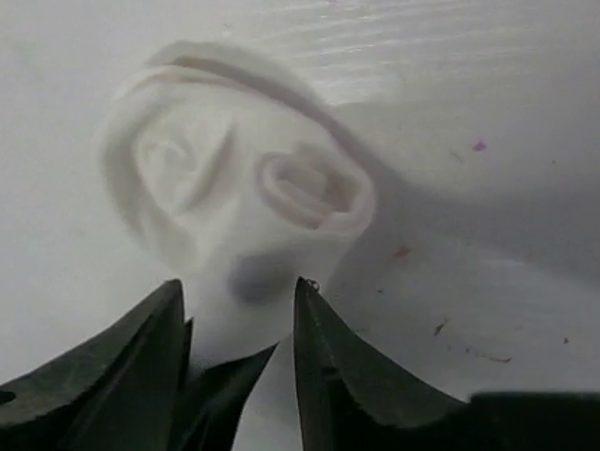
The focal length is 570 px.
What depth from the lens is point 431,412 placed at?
71mm

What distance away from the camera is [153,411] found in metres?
0.11

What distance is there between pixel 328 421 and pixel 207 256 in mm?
122

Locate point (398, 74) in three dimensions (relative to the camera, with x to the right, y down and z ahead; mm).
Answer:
(25, -39, 151)

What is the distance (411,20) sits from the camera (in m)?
0.14

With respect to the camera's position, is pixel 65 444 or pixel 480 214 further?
pixel 480 214

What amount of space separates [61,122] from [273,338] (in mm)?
130

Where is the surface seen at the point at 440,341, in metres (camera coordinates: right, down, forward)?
(0.044, 0.037, 0.184)

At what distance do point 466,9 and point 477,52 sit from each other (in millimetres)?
10

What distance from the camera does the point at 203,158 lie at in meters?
0.18

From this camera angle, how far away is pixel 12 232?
0.984ft

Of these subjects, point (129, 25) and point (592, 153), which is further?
point (129, 25)

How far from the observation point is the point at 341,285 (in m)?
0.19

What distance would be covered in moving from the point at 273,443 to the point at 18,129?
0.19m

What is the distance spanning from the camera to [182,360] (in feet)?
0.59

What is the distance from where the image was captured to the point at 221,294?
0.18 metres

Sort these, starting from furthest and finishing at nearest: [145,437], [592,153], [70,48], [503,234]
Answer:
[70,48], [503,234], [592,153], [145,437]

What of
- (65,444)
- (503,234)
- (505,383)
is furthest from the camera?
(505,383)

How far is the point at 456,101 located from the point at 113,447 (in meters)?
0.11

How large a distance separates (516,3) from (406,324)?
101 mm

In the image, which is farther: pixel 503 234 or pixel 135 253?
pixel 135 253

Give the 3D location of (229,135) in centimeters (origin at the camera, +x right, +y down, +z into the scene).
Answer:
(-2.2, -2.8, 17.4)

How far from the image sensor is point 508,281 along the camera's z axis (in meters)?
0.16
